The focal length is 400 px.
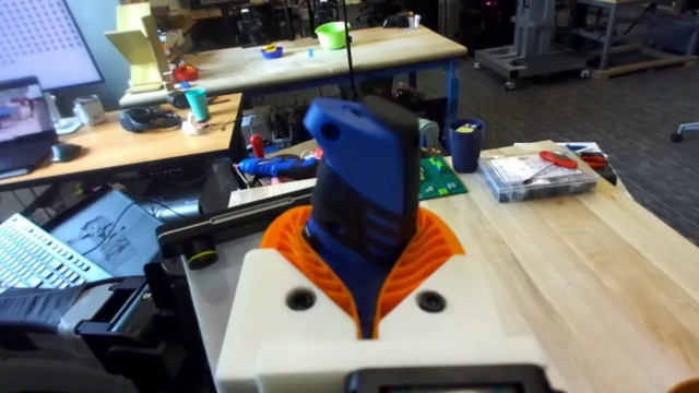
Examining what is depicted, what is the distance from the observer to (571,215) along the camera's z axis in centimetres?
72.5

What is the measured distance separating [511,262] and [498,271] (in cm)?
3.1

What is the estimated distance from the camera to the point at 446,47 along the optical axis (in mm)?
2388

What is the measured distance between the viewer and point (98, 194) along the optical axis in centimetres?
91.5

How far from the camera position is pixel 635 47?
384.8cm

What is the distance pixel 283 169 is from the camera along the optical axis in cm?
114.9

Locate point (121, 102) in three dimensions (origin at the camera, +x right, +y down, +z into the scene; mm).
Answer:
(-1187, -455, 2038)

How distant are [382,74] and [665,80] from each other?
9.596 ft

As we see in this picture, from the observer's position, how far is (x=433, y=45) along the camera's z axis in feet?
8.099

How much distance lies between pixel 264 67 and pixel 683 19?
4004 millimetres

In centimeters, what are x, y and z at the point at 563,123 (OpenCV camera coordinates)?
(159.1, -51.2, 304.4)

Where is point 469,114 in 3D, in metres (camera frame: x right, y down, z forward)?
(0.967, -0.649, 3.368)

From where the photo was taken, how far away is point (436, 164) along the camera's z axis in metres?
0.925

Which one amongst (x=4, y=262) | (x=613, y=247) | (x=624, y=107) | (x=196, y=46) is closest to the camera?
(x=613, y=247)

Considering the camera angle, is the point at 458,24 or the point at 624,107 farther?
the point at 458,24

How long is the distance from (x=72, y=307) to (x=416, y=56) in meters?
2.201

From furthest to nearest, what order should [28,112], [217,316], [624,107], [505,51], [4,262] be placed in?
[505,51] > [624,107] > [28,112] > [4,262] > [217,316]

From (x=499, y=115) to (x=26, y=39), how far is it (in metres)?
3.014

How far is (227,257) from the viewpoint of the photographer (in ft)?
0.911

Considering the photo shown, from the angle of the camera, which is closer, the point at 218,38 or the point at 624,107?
the point at 624,107

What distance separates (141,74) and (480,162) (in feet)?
6.821

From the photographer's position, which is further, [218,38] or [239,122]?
[218,38]

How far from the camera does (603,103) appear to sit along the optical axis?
10.773ft
